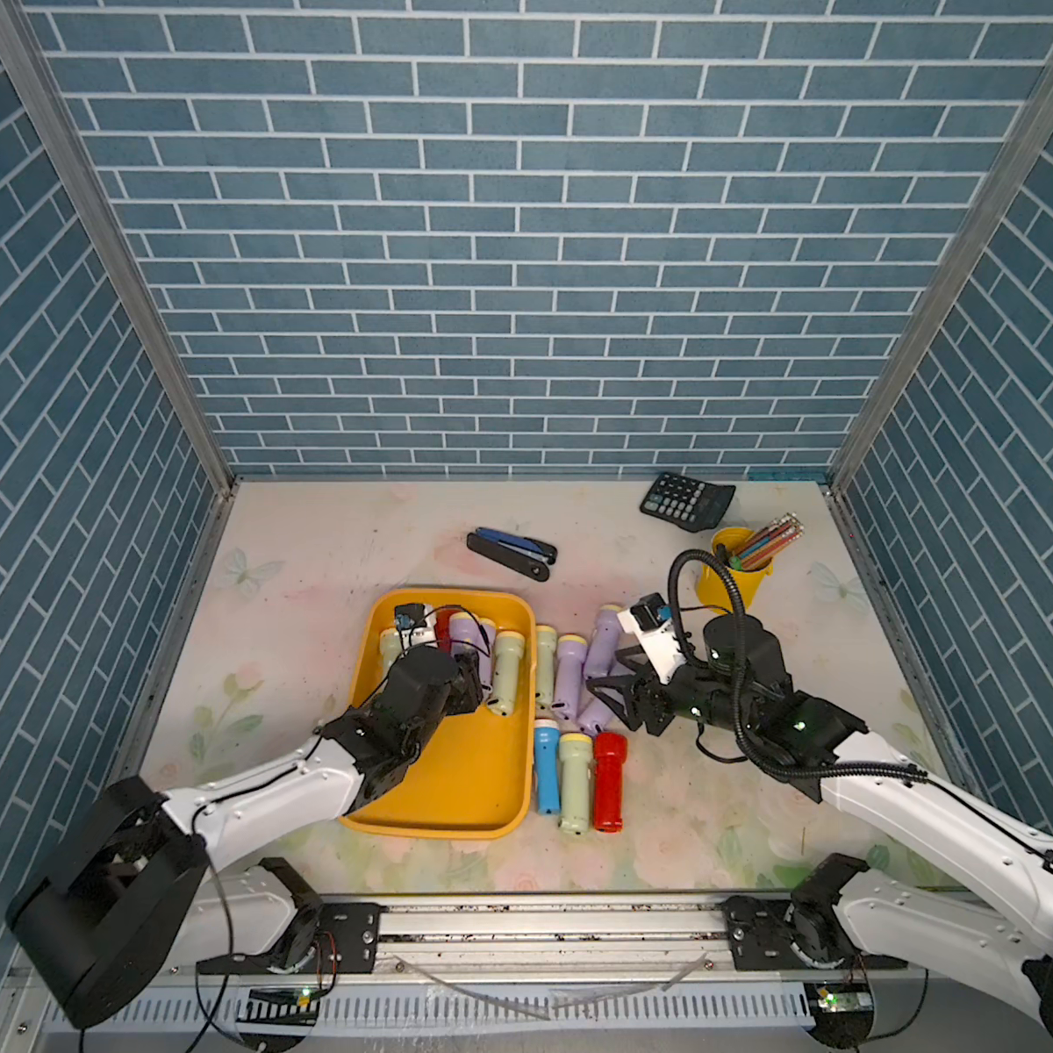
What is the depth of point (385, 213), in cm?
89.8
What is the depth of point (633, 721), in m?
0.721
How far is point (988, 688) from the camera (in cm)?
89.6
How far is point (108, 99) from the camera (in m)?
0.796
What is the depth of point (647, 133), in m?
0.821
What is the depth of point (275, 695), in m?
0.960
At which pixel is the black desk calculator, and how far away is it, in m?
(695, 506), 1.173 m
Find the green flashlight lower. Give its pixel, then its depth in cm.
(576, 818), 81.4 cm
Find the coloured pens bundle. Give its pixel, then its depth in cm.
(777, 535), 94.9 cm
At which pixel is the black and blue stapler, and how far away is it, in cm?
(532, 557), 110.1 cm
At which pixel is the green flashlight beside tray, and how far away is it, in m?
(547, 635), 0.978 m
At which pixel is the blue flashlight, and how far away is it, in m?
(547, 739), 0.878 m
